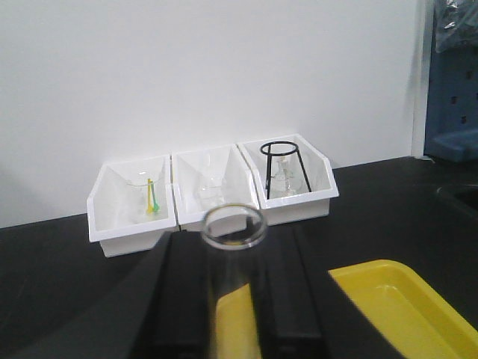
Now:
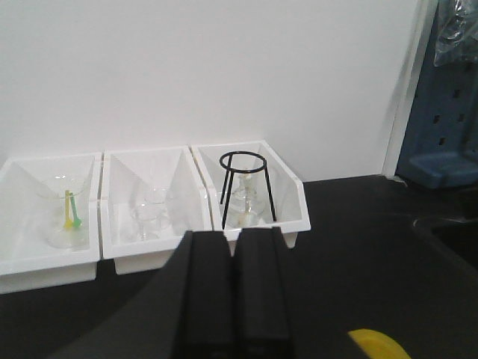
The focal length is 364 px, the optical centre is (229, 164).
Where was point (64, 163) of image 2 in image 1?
[143, 164]
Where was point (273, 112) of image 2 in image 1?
[303, 109]
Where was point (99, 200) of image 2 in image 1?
[172, 183]
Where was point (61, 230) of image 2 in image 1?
[145, 215]
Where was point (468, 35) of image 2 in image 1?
[462, 22]
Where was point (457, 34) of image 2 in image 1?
[452, 23]
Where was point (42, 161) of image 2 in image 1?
[127, 164]
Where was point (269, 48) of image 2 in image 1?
[292, 57]
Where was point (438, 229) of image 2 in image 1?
[460, 192]
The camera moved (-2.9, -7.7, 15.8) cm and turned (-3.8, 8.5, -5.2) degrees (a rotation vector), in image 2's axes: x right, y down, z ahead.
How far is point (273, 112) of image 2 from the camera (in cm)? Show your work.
Match in image 1: (303, 109)
Lens distortion: small
With the camera's turn undone = (303, 109) rotated by (3.8, -8.5, 5.2) degrees = (254, 90)
Shift in y = 90 - 112 = -22 px
Pixels from centre = 90 - 164 = -74 px
Depth = (focal length * move down - pixels from centre * move ahead) / shift = (364 * (-7.7) - (-74) * 15.8) / (-22) = (-2802.8 - (-1169.2)) / (-22) = -1633.6 / (-22) = 74.3 cm
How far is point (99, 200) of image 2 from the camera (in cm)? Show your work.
Match in image 1: (172, 183)
Lens distortion: small
With the camera's turn undone = (172, 183) rotated by (3.8, -8.5, 5.2) degrees = (115, 151)
Shift in y = 151 - 200 = -49 px
Pixels from centre = 151 - 164 = -13 px
Depth = (focal length * move down - pixels from centre * move ahead) / shift = (364 * (-7.7) - (-13) * 15.8) / (-49) = (-2802.8 - (-205.4)) / (-49) = -2597.4 / (-49) = 53.0 cm
